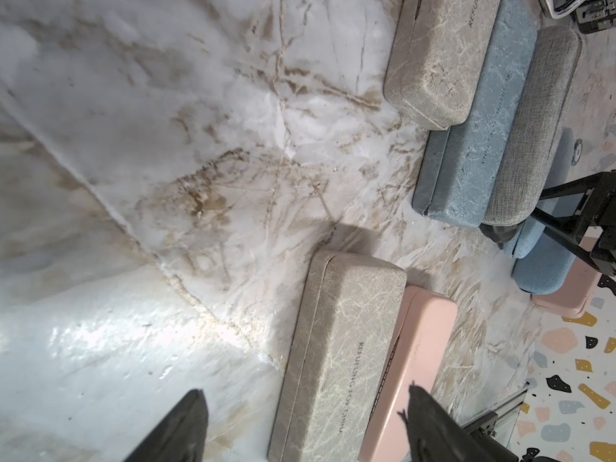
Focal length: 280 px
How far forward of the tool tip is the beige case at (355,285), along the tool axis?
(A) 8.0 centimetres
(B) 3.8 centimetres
A
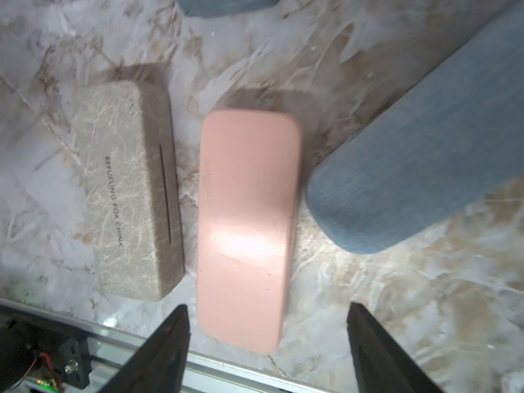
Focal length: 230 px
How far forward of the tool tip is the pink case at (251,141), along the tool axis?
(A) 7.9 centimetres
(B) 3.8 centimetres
A
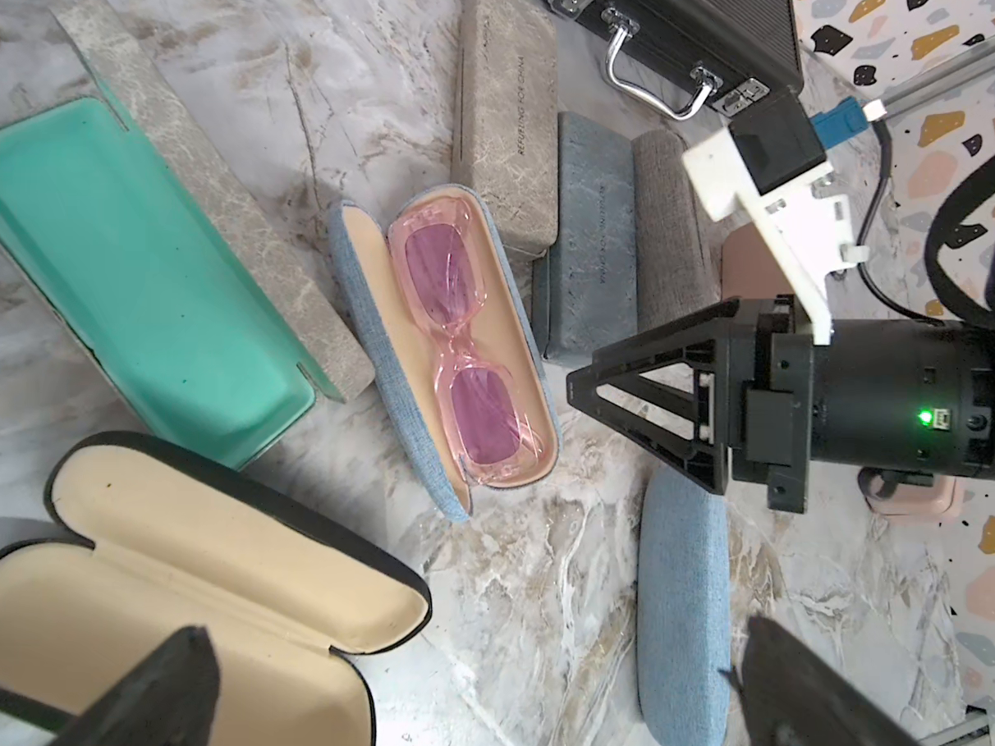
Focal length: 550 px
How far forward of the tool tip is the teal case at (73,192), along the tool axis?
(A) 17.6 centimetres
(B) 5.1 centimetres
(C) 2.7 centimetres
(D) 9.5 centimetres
A
